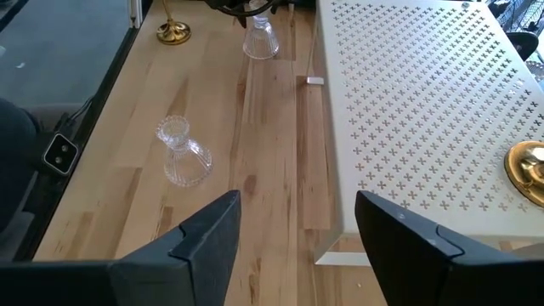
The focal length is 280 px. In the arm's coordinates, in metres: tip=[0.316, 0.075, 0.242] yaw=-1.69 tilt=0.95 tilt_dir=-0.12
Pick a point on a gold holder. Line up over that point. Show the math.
Gold holder: pixel (524, 161)
Where the gripper would land: (285, 288)
Offset right in the image ~ 0.204 m
Offset up in the image ~ 0.080 m
Image right, in the arm's axes = (cos(yaw), sin(yaw)) = (cos(-1.69), sin(-1.69)) = (-0.119, -0.993)
Image up, in the arm's axes = (-sin(yaw), cos(yaw)) = (0.993, -0.119)
Move = offset right * image right + offset up * image up = 0.204 * (-0.119, -0.993) + 0.080 * (0.993, -0.119) = (0.055, -0.212) m
New position = tip + move = (0.316, 0.075) + (0.055, -0.212) = (0.371, -0.137) m
Length of the move = sqrt(0.055**2 + (-0.212)**2) = 0.219 m
Lined up to begin with (within 0.02 m)? 0.219 >= 0.02, so no
